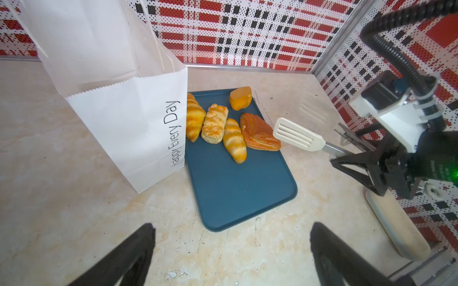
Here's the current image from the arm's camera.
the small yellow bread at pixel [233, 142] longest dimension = 12.3 centimeters
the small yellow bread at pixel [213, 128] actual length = 10.7 centimeters
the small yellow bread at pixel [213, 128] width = 5.6 centimeters
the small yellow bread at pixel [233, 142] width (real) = 5.5 centimeters
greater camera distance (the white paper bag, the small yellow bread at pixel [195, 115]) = The small yellow bread
